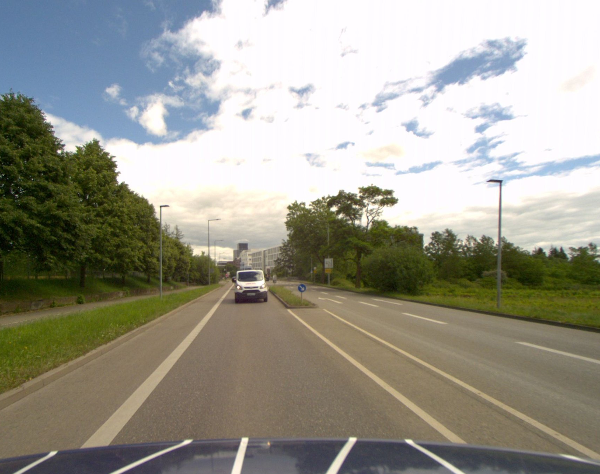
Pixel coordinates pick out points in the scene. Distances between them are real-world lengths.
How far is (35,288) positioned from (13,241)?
4.85 m

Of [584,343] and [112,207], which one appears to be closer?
[584,343]

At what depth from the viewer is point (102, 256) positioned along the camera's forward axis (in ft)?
73.1

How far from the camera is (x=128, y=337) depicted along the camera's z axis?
7.82m

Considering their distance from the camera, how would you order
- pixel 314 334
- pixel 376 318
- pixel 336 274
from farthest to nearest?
pixel 336 274
pixel 376 318
pixel 314 334

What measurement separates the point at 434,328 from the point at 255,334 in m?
5.49

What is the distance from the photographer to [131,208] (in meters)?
26.7

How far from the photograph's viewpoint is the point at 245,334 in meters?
8.42

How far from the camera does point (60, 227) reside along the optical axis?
15.9 metres

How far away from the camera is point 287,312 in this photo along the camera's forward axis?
13437mm

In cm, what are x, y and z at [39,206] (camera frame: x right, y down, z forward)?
(-1322, -162, 1456)

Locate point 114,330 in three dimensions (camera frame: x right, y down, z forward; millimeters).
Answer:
(-5283, 2641, 8104)

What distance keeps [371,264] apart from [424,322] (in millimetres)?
17341

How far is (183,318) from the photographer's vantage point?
12.4 meters

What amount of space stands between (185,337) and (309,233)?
48026 mm

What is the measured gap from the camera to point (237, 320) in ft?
38.2

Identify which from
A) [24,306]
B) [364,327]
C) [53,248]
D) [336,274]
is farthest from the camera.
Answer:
[336,274]

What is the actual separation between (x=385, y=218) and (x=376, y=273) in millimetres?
13567

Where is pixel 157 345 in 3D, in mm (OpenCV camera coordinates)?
(-3622, 2731, 7387)

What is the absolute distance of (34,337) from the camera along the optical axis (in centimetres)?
601

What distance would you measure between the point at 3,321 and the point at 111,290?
50.4ft

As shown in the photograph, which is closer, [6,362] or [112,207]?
[6,362]

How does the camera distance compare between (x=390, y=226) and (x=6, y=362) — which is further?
(x=390, y=226)
